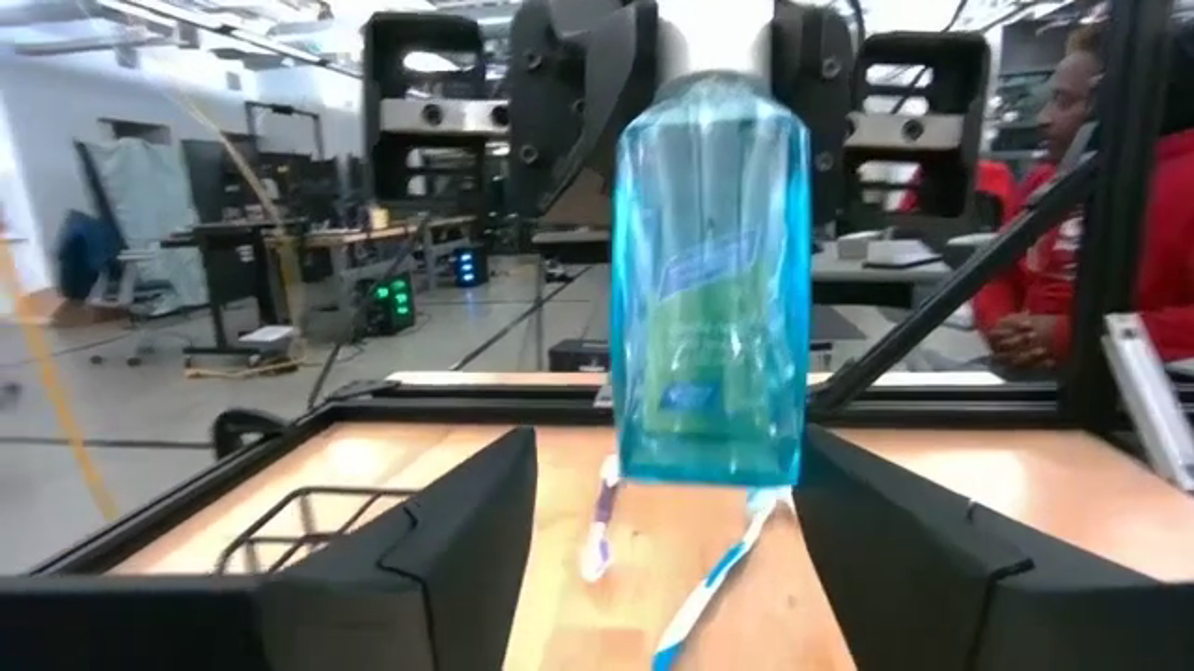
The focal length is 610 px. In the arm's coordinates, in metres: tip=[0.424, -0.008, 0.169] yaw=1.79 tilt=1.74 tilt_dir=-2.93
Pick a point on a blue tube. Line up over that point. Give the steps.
Blue tube: pixel (711, 280)
Where the gripper would land: (657, 446)
Offset right in the picture ≈ 0.010 m
Offset up in the picture ≈ -0.003 m
Picture right, in the arm's axes = (cos(yaw), sin(yaw)) = (cos(1.79), sin(1.79)) = (-0.217, 0.976)
Picture up, in the arm's axes = (-sin(yaw), cos(yaw)) = (-0.976, -0.217)
Move = offset right × picture right + offset up × picture up = 0.010 × (-0.217, 0.976) + (-0.003) × (-0.976, -0.217) = (0.001, 0.010) m
Goal = tip + move = (0.424, -0.008) + (0.001, 0.010) = (0.425, 0.002) m
Length of the move = √(0.001² + 0.010²) = 0.010 m
Already lined up (within 0.02 m)? 0.010 < 0.02, so yes
